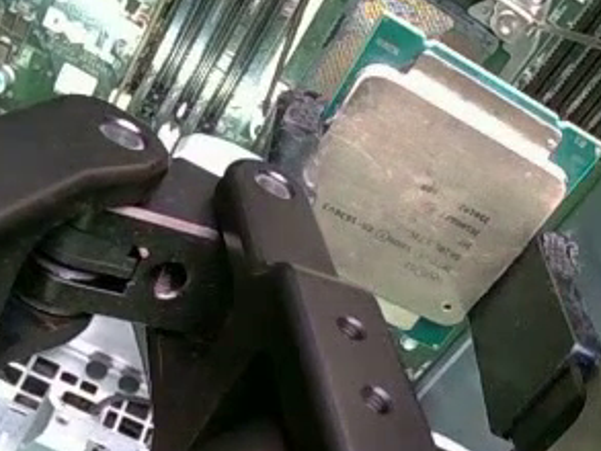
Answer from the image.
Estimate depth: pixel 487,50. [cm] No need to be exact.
About 28 centimeters
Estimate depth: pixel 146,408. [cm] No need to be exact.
About 39 centimeters
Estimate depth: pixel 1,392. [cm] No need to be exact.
About 36 centimeters
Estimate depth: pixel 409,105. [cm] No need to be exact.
About 14 centimeters
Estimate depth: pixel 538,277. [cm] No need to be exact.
About 14 centimeters
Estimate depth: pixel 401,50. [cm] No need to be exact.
About 13 centimeters
